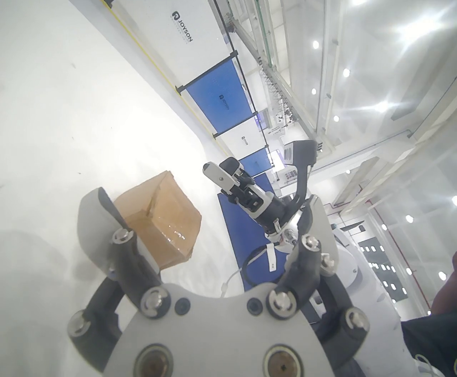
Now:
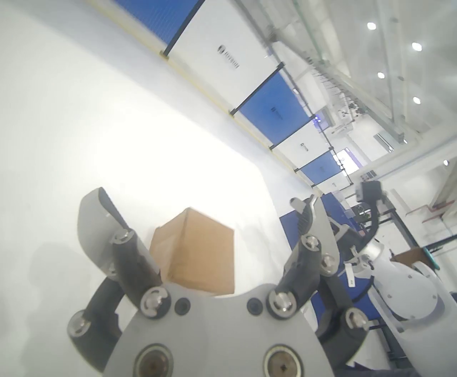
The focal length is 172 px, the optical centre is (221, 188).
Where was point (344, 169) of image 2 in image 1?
[274, 166]
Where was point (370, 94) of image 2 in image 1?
[302, 105]
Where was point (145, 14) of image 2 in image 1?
out of view
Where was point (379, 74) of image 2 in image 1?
[312, 90]
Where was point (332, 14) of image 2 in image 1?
[286, 21]
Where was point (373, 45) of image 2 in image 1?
[314, 62]
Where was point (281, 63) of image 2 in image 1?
[235, 52]
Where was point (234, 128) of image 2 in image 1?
[180, 106]
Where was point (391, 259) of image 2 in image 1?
hidden
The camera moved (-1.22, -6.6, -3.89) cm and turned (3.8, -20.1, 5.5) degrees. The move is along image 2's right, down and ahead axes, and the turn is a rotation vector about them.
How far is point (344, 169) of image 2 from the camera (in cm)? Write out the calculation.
Same point in image 1: (274, 166)
Lens distortion: small
With the camera's turn undone = (274, 166) rotated by (-3.8, 20.1, -5.5) degrees = (348, 165)
Disparity in x = 348 − 344 = 4 px, too small to triangulate
Depth ≈ 513.5 cm
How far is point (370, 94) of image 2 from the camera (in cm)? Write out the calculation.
Same point in image 1: (302, 105)
Lens distortion: too large to triangulate
Depth ≈ 516.5 cm
